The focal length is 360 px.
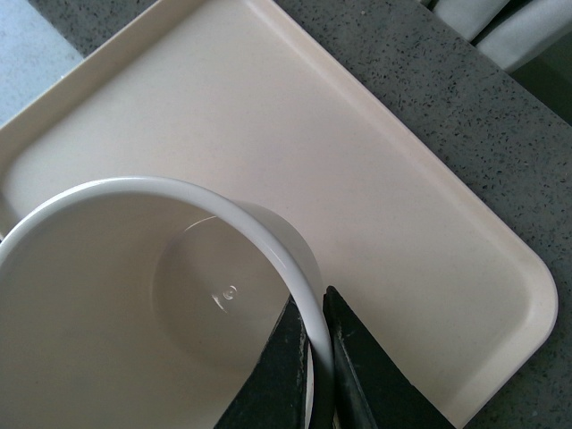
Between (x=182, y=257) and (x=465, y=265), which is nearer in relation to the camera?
(x=182, y=257)

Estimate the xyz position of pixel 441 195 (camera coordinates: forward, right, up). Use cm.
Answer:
(21.7, 9.5, 1.4)

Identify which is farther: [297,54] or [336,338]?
[297,54]

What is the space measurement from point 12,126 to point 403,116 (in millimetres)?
245

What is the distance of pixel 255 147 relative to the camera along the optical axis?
0.734ft

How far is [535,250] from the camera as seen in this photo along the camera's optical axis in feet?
0.700

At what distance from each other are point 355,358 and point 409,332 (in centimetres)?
15.1

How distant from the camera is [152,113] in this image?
0.227 meters

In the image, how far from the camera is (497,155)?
224 millimetres

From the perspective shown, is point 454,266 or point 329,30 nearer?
point 454,266

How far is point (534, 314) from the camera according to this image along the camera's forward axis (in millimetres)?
203

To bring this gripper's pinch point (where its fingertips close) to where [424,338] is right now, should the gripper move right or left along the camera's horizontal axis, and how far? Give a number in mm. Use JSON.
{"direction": "right", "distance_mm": 72}

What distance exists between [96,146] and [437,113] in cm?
21.8

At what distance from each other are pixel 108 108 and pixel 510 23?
252 millimetres

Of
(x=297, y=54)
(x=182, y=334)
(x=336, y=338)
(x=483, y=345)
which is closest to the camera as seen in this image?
(x=336, y=338)

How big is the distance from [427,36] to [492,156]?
9.2 centimetres

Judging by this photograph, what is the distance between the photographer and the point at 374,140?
0.733 ft

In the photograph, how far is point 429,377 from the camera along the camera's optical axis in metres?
0.201

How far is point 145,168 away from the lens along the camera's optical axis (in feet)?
0.725

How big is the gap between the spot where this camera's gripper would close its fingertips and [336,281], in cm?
11.2

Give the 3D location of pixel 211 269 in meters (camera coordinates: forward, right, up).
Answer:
(0.176, -0.037, -0.025)

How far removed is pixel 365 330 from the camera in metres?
0.081

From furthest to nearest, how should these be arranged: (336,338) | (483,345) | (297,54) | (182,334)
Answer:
1. (297,54)
2. (483,345)
3. (182,334)
4. (336,338)

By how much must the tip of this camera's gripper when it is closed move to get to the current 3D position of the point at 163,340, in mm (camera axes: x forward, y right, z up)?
(59, -63, -33)

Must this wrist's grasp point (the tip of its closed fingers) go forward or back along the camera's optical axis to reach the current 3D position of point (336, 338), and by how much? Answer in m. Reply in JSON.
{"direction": "back", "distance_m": 0.023}

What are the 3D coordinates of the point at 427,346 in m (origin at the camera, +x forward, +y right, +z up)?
(0.203, 0.081, -0.073)

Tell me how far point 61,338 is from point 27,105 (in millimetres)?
174
